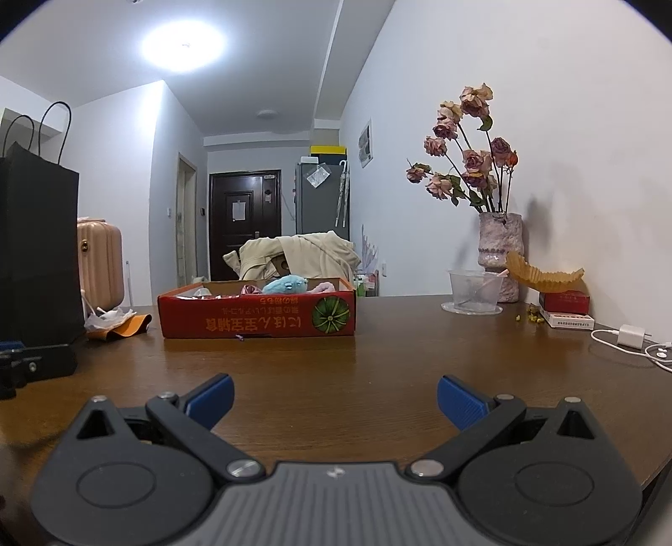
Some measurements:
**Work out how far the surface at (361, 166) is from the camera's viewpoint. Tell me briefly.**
Approximately 2.52 metres.

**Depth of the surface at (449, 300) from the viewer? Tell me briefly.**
The camera is 0.78 metres from the surface at (449, 300).

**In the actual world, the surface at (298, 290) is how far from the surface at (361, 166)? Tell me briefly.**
About 2.27 metres apart.

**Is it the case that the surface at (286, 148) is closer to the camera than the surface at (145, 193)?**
No.

